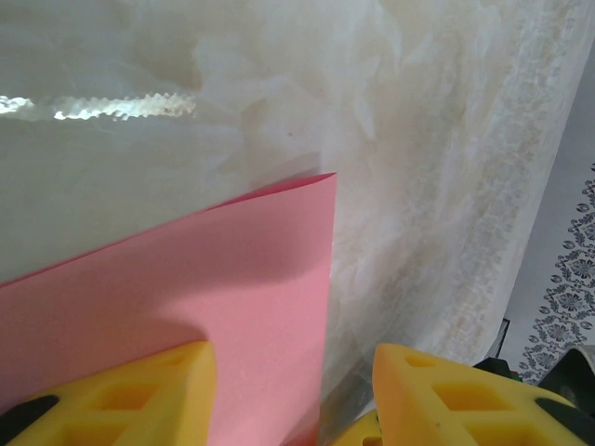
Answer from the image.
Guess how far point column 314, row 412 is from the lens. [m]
0.153
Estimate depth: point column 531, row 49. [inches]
9.3
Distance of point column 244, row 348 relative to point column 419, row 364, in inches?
1.9
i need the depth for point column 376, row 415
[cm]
14.8
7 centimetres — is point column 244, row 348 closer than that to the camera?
No
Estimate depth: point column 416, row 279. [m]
0.200
